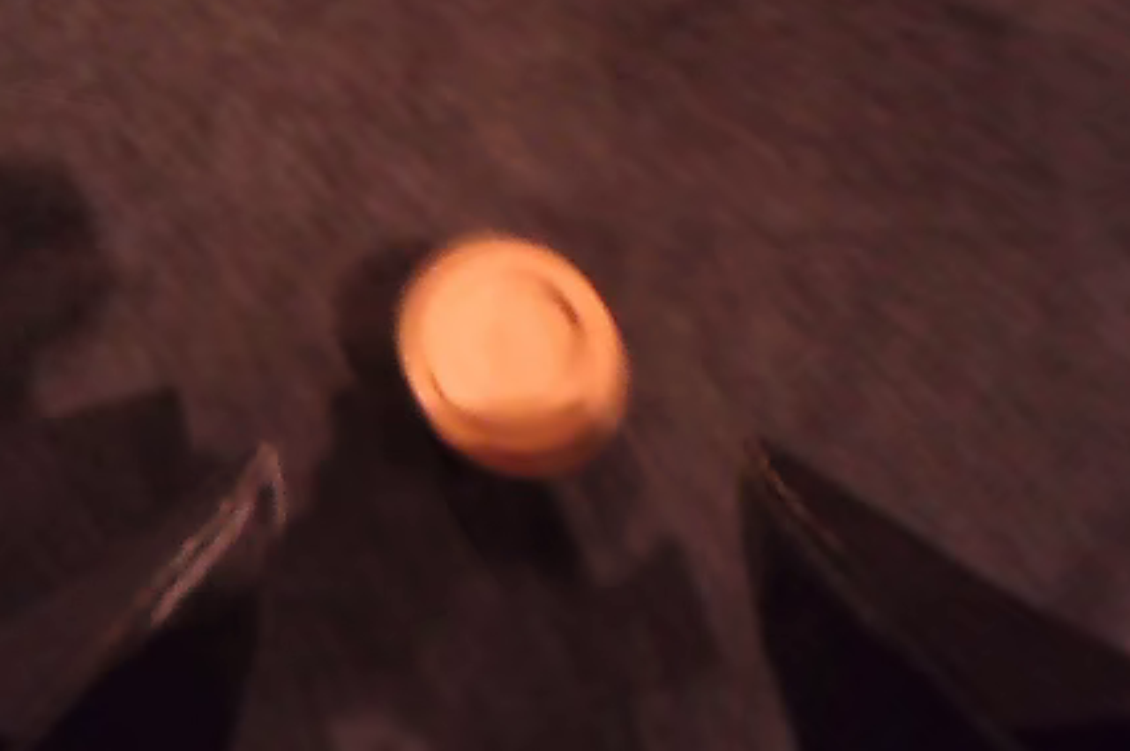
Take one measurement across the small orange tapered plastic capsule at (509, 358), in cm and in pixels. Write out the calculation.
Physical span ≈ 3.0 cm
Edge pixels: (427, 418), (599, 295)
Apparent span = √((599 - 427)² + (418 - 295)²) = 211 px
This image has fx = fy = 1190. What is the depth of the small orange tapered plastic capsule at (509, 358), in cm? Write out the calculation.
Distance = focal length × physical span / apparent span = 1190 × 3.0 / 211 = 16.9 cm
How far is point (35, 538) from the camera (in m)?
0.173
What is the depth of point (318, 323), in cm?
19.5
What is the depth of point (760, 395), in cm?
20.0
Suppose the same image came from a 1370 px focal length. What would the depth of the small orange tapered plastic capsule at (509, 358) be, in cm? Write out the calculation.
Distance = focal length × physical span / apparent span = 1370 × 3.0 / 211 = 19.5 cm
